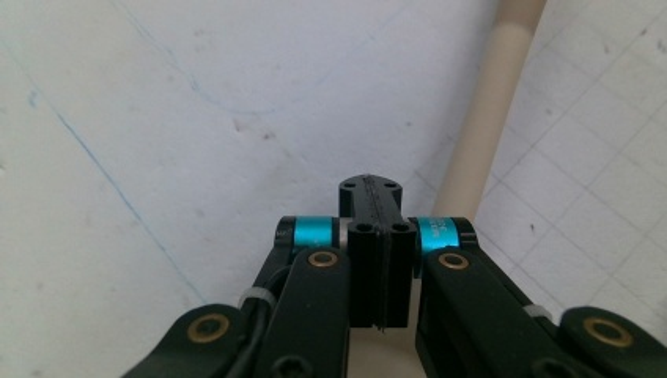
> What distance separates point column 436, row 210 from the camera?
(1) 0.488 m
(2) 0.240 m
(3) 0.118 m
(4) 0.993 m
3
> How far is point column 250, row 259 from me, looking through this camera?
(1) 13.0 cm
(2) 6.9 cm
1
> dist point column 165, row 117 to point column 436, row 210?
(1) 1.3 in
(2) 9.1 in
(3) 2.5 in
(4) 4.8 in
4
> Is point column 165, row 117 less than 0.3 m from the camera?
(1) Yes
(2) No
1
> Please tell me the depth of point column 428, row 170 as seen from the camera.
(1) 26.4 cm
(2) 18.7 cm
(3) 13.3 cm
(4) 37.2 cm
3
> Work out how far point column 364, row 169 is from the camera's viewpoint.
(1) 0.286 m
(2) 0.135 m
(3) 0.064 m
2
